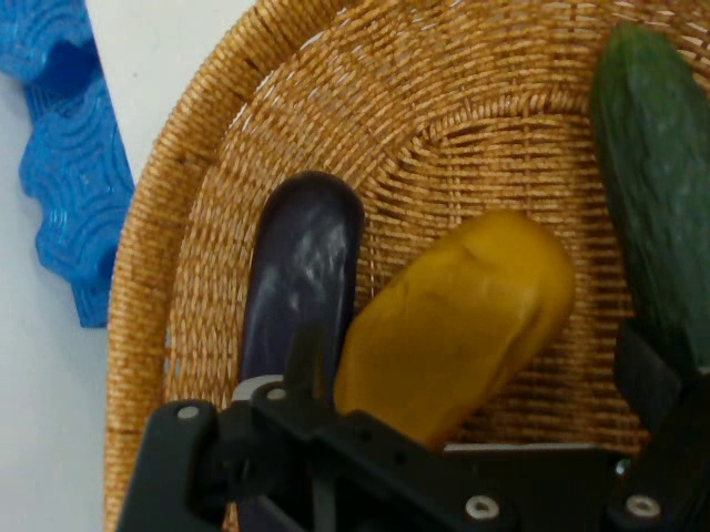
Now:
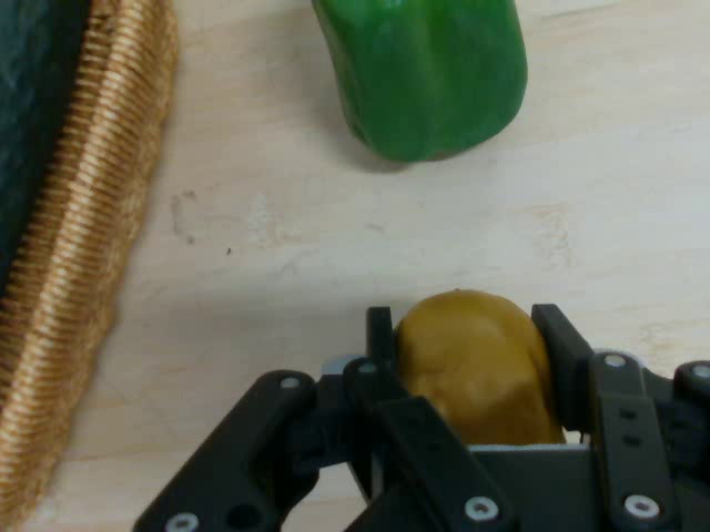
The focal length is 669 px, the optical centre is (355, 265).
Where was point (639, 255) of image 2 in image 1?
out of view
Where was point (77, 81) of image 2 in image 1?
out of view
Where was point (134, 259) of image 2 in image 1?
out of view
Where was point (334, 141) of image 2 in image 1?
out of view
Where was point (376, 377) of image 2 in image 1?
on the gripper
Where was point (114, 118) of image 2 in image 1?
out of view
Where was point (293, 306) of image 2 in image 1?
out of view
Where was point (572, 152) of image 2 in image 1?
out of view
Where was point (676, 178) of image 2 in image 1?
out of view
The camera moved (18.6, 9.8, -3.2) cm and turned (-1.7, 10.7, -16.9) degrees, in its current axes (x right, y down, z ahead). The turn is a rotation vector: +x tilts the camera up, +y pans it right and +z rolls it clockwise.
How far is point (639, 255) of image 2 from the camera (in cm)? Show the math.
In image 1: out of view, so can't triangulate
Depth ≈ 24.2 cm
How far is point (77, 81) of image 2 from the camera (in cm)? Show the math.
In image 1: out of view, so can't triangulate
Depth ≈ 27.0 cm
